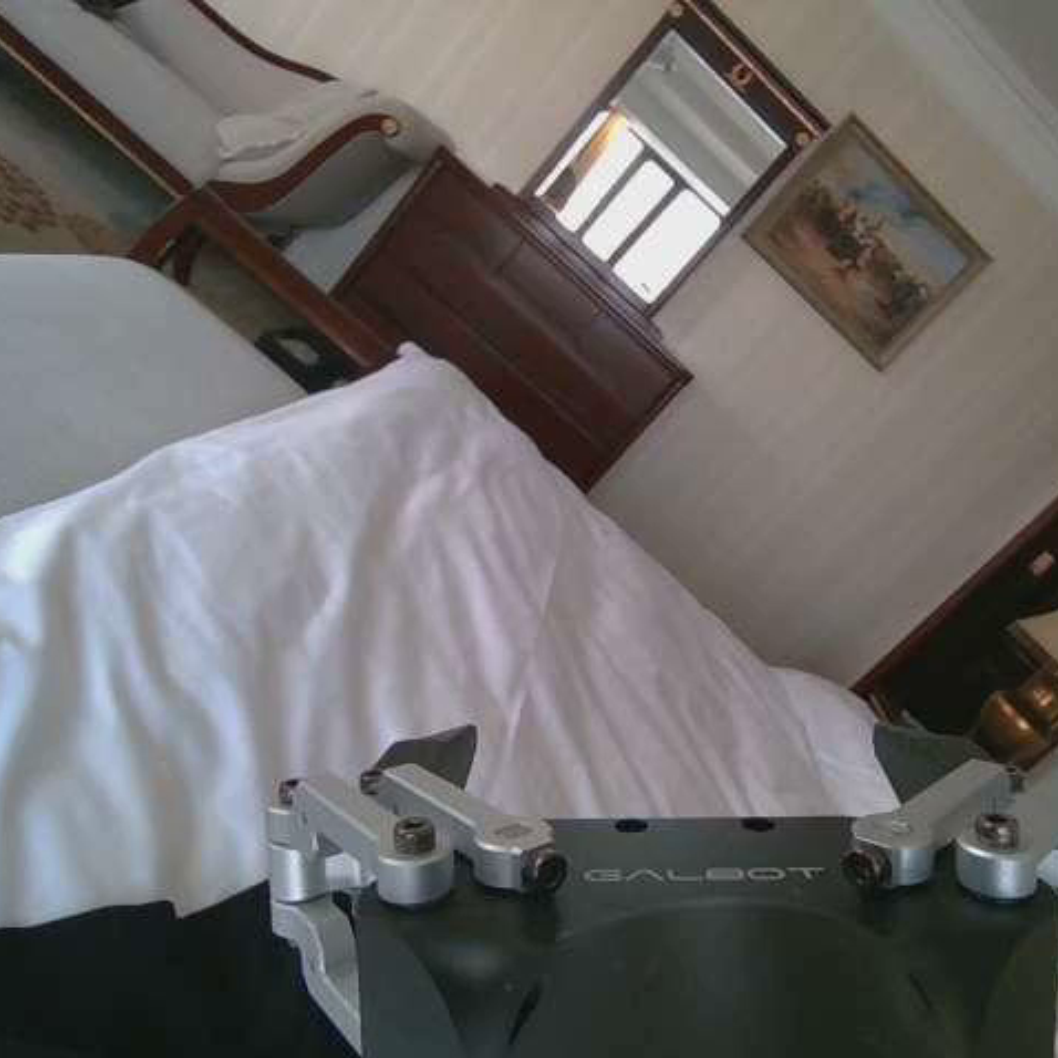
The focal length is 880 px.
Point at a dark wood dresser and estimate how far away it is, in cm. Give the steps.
Pixel: (461, 275)
Opposite edges: (388, 221), (650, 421)
Size in the image = sqrt((650 - 388)**2 + (421 - 221)**2) = 330 px
Actual size ~ 114.5 cm
Depth = focal length * actual size / size in the image = 880 * 114.5 / 330 = 305.3 cm
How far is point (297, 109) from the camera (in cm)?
285.2
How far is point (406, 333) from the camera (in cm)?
311.1
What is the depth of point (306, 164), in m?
2.67
